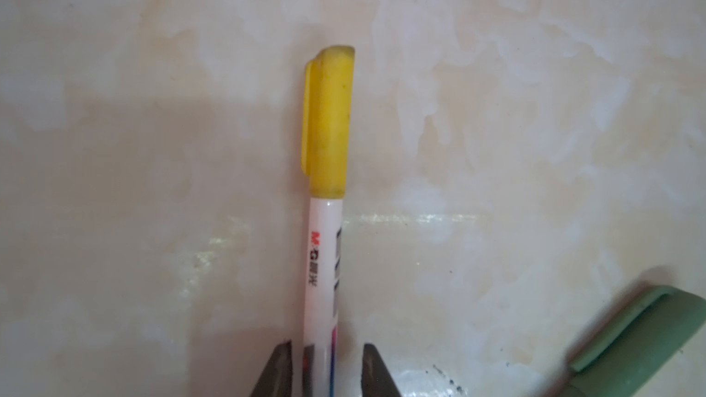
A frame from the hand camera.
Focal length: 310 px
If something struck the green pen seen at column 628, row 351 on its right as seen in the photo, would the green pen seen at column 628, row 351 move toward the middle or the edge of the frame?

the middle

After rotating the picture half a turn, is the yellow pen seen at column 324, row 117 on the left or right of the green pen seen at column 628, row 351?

right

